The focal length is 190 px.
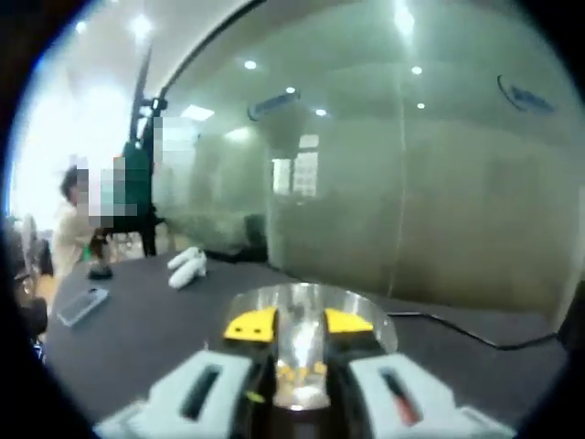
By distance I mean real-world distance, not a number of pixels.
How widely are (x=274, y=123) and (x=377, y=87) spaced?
1.126ft

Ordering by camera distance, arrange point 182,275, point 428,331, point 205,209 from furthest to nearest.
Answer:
point 205,209 > point 182,275 > point 428,331

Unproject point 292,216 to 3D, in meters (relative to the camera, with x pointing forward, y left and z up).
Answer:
(0.583, 0.021, 0.016)

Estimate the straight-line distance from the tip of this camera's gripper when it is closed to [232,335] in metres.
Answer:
0.07

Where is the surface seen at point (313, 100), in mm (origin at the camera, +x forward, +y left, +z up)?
(479, -41, 353)

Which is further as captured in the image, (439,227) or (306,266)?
(306,266)

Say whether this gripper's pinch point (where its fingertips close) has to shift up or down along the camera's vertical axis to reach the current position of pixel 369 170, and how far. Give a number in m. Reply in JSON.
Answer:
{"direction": "up", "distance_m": 0.177}

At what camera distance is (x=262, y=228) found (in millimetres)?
673

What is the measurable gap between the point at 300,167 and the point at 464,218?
1.484 feet

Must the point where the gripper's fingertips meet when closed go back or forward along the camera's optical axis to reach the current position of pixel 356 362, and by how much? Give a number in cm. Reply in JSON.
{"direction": "back", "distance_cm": 7.6}

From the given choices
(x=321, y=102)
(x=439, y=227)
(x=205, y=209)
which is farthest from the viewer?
(x=205, y=209)

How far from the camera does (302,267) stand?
23.10 inches

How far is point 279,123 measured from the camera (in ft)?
1.84

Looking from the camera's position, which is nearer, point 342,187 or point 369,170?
point 369,170

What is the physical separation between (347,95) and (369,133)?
0.426 ft

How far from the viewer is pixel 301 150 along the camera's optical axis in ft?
1.74

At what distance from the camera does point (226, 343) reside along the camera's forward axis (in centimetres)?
6.4

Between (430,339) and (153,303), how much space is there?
541mm

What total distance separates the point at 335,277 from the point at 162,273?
500mm

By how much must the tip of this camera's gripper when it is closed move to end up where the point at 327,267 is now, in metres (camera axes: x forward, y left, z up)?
(0.403, -0.067, -0.075)

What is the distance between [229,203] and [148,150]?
47.0 cm

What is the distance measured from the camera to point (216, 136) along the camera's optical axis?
2.585 ft

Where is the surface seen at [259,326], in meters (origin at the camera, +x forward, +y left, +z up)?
(0.082, 0.020, -0.050)

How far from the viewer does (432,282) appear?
0.36m

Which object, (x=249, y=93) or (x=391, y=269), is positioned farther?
(x=249, y=93)

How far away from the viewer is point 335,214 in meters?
0.50

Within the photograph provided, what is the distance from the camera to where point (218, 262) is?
58.5 cm
